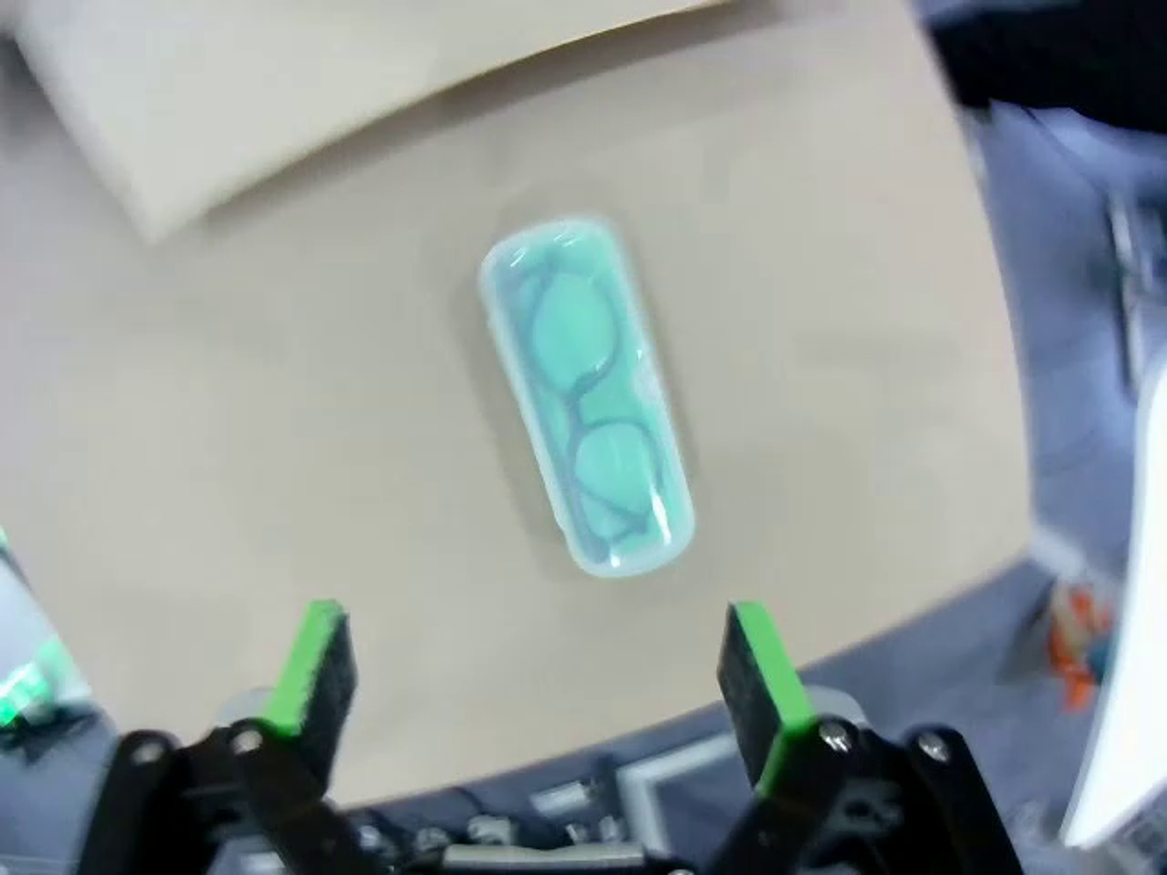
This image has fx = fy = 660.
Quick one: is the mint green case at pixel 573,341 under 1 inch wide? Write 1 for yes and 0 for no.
0
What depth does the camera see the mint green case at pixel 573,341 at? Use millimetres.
278 millimetres
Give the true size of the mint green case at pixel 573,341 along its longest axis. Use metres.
0.164 metres
